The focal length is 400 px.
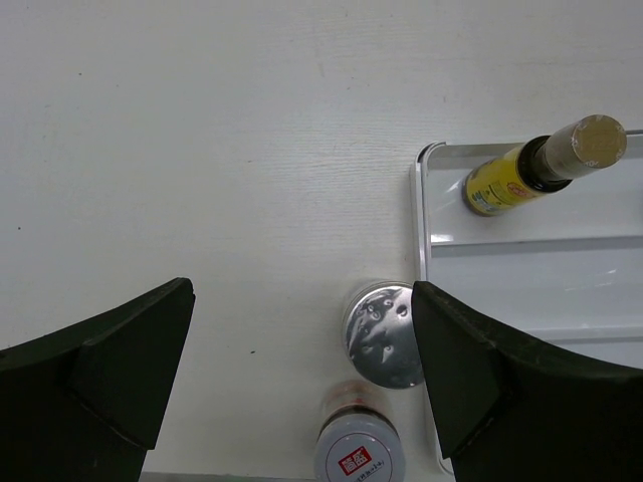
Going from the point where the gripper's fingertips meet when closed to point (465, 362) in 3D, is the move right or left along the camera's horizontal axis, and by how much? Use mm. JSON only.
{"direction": "right", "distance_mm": 42}

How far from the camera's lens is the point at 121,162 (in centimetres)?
38.5

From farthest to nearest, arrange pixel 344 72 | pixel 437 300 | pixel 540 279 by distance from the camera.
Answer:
pixel 344 72 → pixel 540 279 → pixel 437 300

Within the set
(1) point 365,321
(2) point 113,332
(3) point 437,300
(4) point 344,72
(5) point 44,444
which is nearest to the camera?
(5) point 44,444

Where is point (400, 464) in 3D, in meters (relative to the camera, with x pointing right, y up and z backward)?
(0.057, -0.146, -0.259)

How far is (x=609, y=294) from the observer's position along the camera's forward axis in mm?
339

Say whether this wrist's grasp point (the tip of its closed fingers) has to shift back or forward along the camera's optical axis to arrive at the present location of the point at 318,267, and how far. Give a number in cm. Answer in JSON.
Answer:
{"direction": "forward", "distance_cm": 21.5}

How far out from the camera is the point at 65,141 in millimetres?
391

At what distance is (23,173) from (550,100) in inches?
20.20

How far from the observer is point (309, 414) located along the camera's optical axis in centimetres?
35.7

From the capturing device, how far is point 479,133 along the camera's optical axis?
0.361 metres

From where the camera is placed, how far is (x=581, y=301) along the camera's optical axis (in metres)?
0.341

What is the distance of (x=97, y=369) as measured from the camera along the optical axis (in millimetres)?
88

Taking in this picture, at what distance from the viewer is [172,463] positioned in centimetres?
36.5

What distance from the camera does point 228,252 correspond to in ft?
1.218

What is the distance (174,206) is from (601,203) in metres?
0.388

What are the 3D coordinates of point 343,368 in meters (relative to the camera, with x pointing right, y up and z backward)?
(0.027, -0.112, -0.358)

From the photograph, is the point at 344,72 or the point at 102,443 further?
the point at 344,72

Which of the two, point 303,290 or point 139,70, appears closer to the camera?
point 303,290

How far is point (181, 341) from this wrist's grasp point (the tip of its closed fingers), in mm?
47

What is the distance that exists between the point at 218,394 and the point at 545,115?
39.5 centimetres

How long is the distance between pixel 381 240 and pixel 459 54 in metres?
0.189

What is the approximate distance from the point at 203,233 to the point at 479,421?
324 millimetres

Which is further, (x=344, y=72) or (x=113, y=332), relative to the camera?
(x=344, y=72)

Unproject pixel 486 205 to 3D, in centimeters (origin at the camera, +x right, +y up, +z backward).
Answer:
(13.7, 3.1, -31.2)

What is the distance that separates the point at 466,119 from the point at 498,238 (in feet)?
0.370

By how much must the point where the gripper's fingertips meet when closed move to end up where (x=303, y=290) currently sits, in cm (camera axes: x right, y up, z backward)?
(-0.4, -2.6, -21.5)
